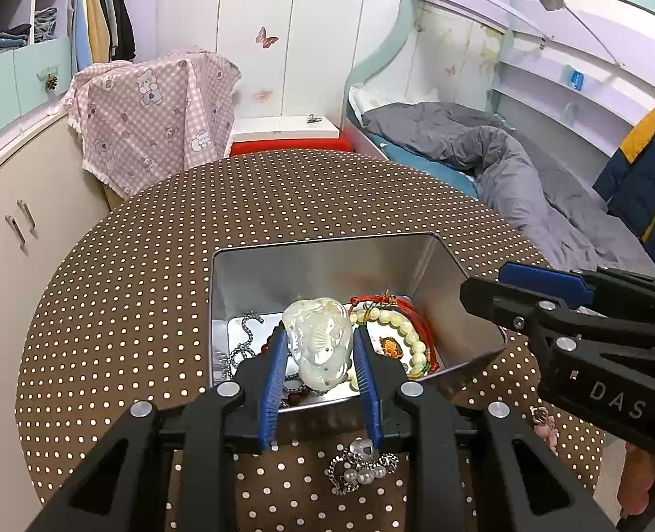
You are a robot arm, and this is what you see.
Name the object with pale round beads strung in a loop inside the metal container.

A beaded bracelet

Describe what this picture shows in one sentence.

A black robotic gripper with blue-tipped jaws reaches toward a translucent carved pendant in a metal box of jewellery on a round, dotted table in a bedroom.

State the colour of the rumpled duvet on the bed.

The duvet is grey.

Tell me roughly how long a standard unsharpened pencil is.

A standard unsharpened pencil is about 19 centimetres long.

Give me the depth of the open metal box at 327,244. (in m)

Approximately 0.168 meters.

